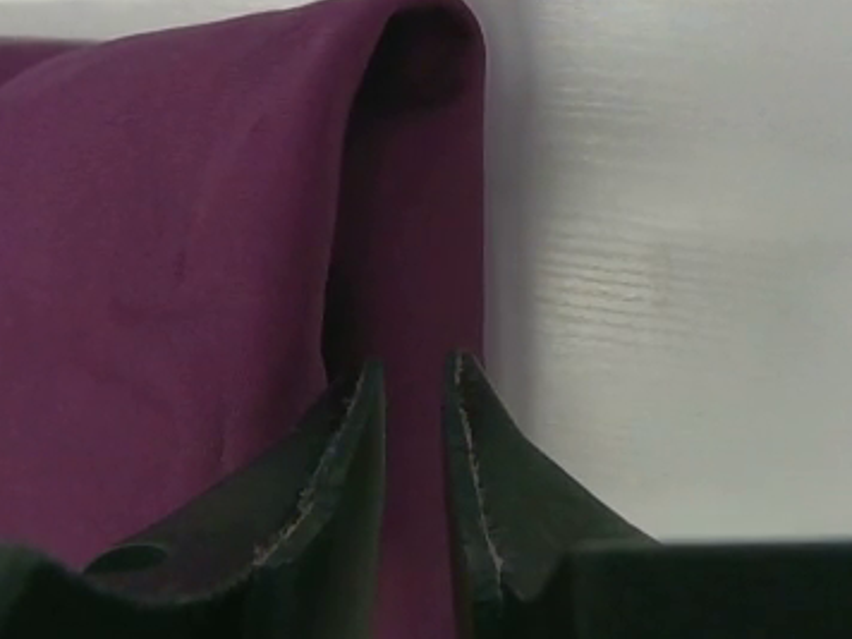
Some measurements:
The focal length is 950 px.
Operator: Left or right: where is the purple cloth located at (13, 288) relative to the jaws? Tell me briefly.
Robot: Relative to the gripper, the purple cloth located at (13, 288) is on the left.
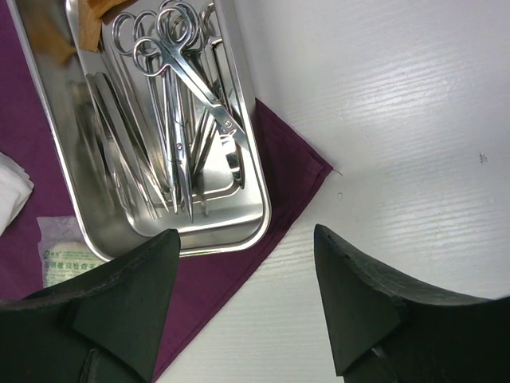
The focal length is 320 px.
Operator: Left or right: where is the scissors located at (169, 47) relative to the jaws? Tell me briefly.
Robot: Relative to the gripper, the scissors located at (169, 47) is on the left.
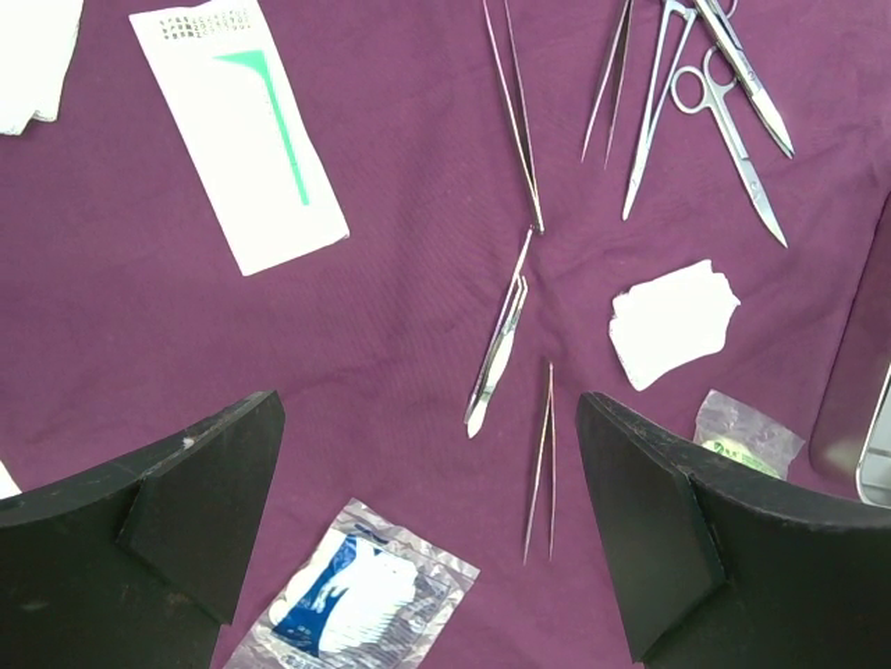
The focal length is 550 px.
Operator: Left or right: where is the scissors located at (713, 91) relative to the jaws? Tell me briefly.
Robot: Relative to the gripper, the scissors located at (713, 91) is on the right.
